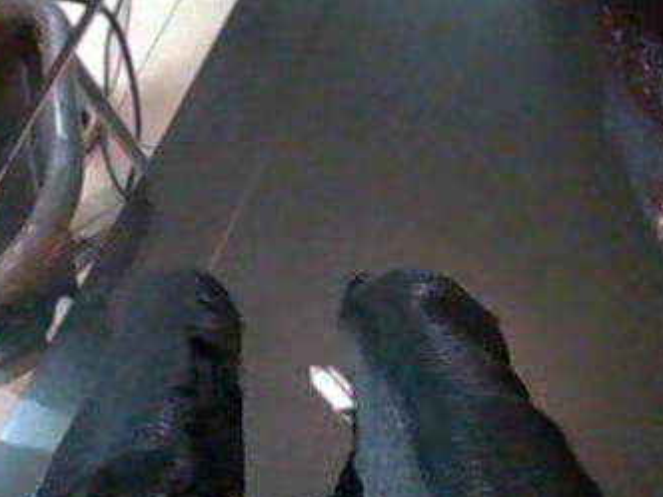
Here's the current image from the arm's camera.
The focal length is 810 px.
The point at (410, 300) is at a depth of eighty-six millimetres.
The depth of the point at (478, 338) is eighty-two millimetres.
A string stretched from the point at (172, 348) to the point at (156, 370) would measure three millimetres.
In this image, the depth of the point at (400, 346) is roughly seventy-nine millimetres.
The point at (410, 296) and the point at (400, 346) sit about ten millimetres from each other.
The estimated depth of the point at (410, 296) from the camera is eighty-eight millimetres.
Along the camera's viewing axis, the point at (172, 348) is seventy-four millimetres out.
